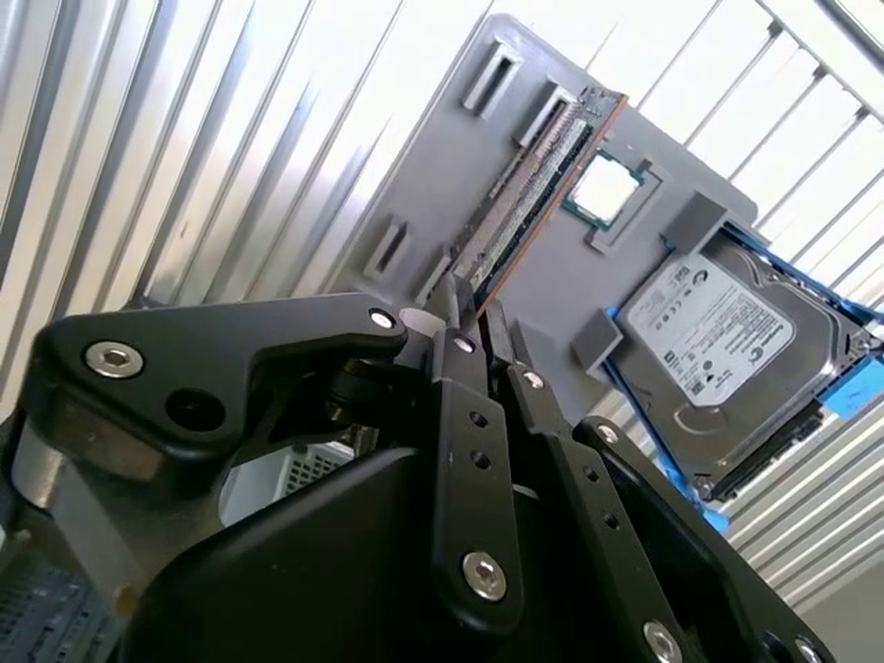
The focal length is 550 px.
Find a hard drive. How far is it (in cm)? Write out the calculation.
Position in the image: (728, 355)
Opposite edges: (656, 433), (800, 281)
Size in pixels = √((800 − 656)² + (433 − 281)²) = 209 px
Real size ≈ 10.1 cm
Distance = focal length × real size ÷ size in pixels = 550 × 10.1 ÷ 209 = 26.6 cm
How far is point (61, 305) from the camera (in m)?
0.356
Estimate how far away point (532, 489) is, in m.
0.095
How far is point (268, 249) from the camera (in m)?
0.342
